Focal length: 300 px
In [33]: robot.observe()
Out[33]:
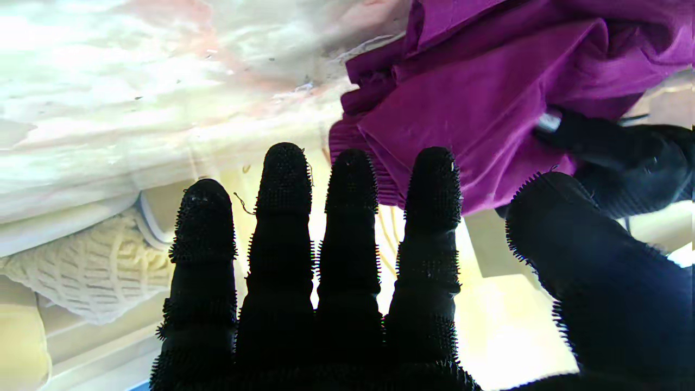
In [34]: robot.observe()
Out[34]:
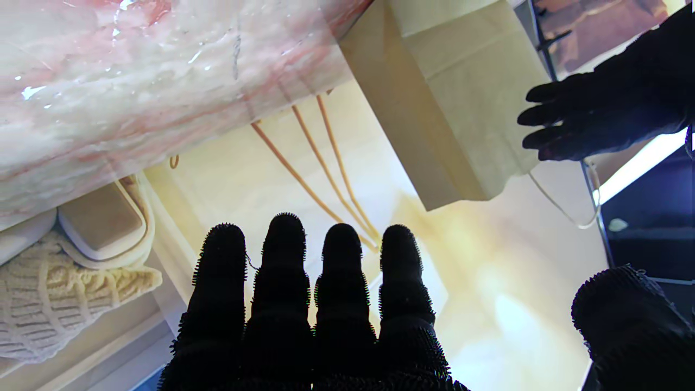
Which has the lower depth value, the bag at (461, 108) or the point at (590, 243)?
The bag at (461, 108)
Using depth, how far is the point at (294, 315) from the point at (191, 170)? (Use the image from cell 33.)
About 40.9 centimetres
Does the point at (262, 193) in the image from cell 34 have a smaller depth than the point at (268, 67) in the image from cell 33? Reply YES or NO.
NO
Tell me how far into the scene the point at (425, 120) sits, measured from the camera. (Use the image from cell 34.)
About 36.5 centimetres
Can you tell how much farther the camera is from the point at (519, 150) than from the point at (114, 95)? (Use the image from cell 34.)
About 13.3 centimetres
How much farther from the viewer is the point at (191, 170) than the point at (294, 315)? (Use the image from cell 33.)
About 34.5 centimetres
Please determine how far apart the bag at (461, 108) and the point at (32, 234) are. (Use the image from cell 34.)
About 64.3 centimetres
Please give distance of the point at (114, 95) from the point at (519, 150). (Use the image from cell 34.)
About 44.6 centimetres
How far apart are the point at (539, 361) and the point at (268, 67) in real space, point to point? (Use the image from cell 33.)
About 108.0 centimetres
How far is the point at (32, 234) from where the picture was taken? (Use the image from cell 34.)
About 44.5 centimetres
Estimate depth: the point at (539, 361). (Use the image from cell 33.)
About 86.1 centimetres
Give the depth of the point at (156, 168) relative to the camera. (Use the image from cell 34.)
About 54.6 centimetres
